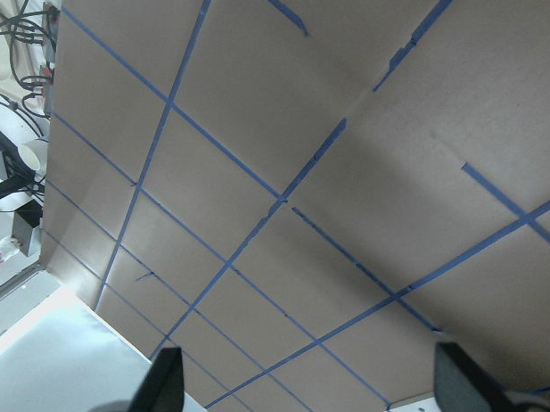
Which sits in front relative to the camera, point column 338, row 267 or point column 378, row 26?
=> Point column 378, row 26
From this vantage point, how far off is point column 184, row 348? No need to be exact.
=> 115cm
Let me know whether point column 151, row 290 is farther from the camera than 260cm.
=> No
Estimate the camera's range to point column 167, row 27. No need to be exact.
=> 58cm
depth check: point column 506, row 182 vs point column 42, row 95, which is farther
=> Point column 42, row 95
